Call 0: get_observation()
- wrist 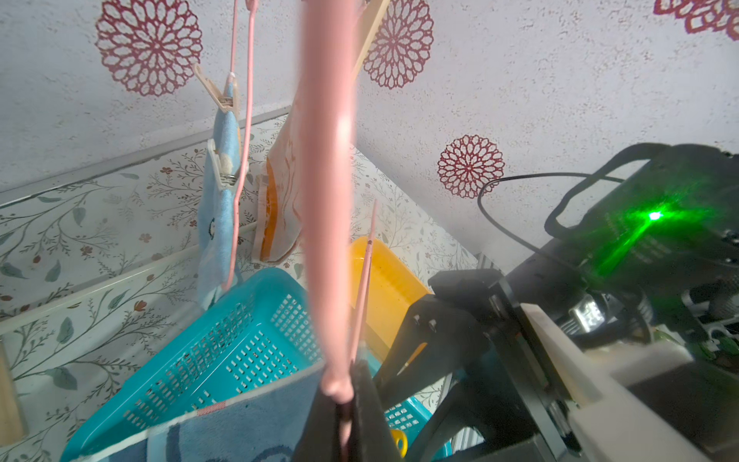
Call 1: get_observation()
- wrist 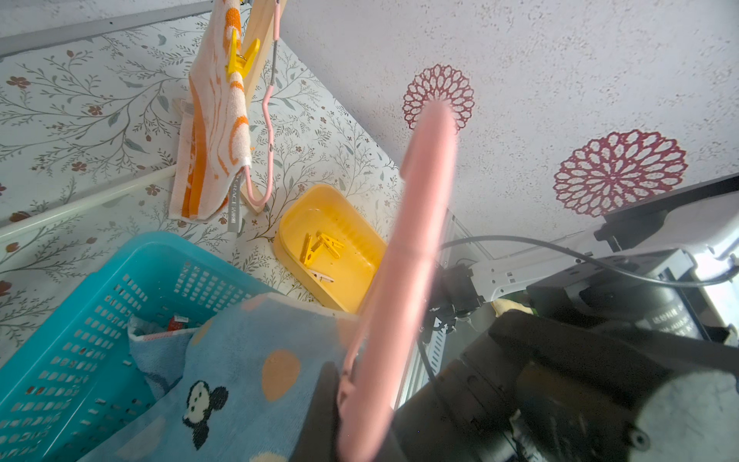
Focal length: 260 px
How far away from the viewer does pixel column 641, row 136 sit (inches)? 20.3
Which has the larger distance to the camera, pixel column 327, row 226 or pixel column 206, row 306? pixel column 327, row 226
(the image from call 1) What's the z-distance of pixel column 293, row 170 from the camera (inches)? 20.5
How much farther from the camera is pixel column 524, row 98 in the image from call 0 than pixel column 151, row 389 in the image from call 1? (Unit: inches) 12.0
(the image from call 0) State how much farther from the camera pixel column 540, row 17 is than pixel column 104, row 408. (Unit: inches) 11.1
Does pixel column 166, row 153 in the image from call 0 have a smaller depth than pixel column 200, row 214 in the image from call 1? no
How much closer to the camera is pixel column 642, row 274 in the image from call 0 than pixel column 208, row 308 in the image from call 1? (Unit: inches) 7.3
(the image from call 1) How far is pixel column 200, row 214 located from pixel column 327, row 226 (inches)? 8.6
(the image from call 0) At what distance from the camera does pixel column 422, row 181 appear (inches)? 32.4
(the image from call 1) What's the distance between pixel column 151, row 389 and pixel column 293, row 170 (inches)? 14.9
